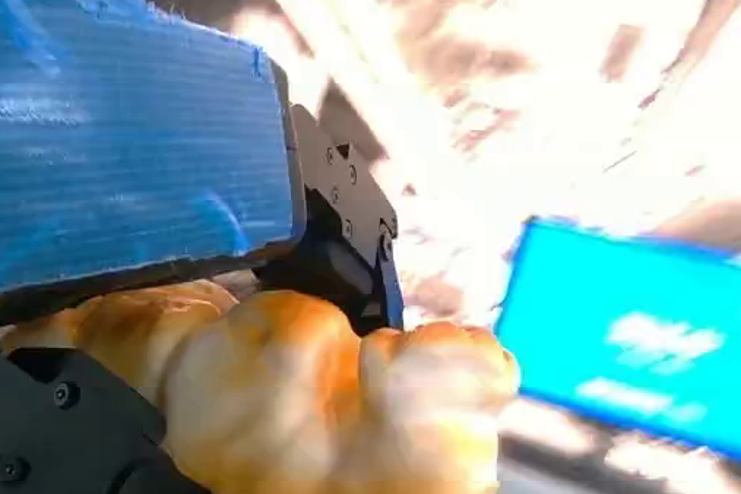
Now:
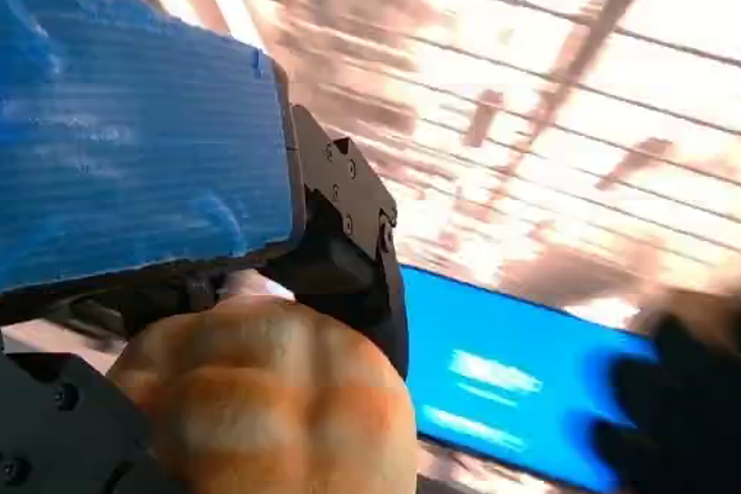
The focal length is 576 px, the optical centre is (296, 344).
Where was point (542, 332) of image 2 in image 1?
[717, 286]
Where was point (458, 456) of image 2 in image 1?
[609, 430]
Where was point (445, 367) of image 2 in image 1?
[593, 331]
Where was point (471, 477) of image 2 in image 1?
[631, 452]
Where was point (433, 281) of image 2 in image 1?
[577, 234]
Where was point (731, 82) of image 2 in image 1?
out of view
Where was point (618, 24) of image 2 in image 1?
out of view
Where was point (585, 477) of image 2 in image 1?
out of view
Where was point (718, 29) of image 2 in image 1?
out of view
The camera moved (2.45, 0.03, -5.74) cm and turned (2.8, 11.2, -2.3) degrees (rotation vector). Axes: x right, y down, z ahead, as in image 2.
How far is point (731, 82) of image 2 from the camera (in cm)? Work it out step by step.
In image 1: out of view, so can't triangulate
Depth ≈ 283.1 cm
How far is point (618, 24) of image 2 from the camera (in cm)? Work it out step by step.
In image 1: out of view, so can't triangulate
Depth ≈ 281.1 cm
